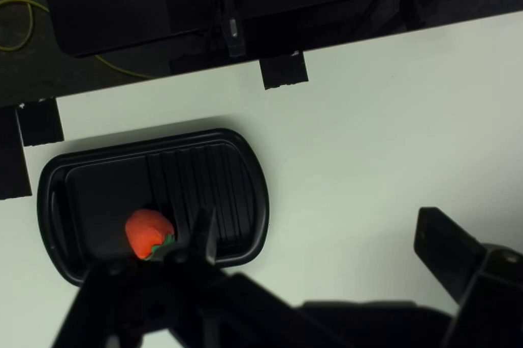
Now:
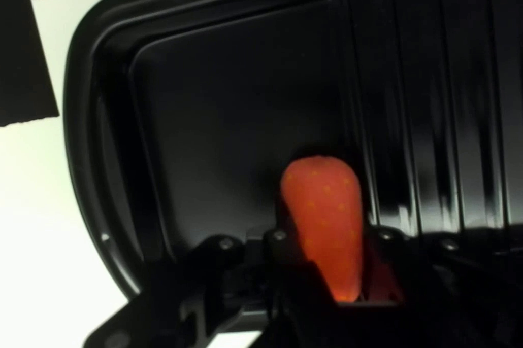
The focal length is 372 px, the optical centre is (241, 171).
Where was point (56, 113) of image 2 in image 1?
[30, 194]
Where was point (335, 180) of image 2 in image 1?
[142, 222]
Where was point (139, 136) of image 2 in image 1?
[69, 205]
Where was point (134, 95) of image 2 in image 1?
[67, 188]
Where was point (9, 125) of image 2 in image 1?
[6, 198]
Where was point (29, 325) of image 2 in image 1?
[8, 298]
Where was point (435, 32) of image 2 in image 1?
[179, 170]
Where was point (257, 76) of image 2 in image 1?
[118, 182]
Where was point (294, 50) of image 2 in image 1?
[132, 173]
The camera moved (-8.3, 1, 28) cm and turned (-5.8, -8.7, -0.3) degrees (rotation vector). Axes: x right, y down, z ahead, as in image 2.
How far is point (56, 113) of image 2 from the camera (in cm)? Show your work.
In image 1: (30, 194)
Lens distortion: small
Corrected for the turn = (30, 194) rotated by (5.8, 8.7, 0.3) degrees = (99, 155)
Shift in x = 99 - 56 = 43 px
Pixels from centre = 99 - 241 = -142 px
Depth = (focal length * move right - pixels from centre * move ahead) / shift = (372 * (-8.3) - (-142) * 28) / 43 = (-3087.6 - (-3976)) / 43 = 888.4 / 43 = 20.7 cm
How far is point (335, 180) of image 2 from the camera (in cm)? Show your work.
In image 1: (142, 222)
Lens distortion: small
Corrected for the turn = (142, 222) rotated by (5.8, 8.7, 0.3) degrees = (201, 183)
Shift in x = 201 - 335 = -134 px
Pixels from centre = 201 - 241 = -40 px
Depth = (focal length * move right - pixels from centre * move ahead) / shift = (372 * (-8.3) - (-40) * 28) / (-134) = (-3087.6 - (-1120)) / (-134) = -1967.6 / (-134) = 14.7 cm
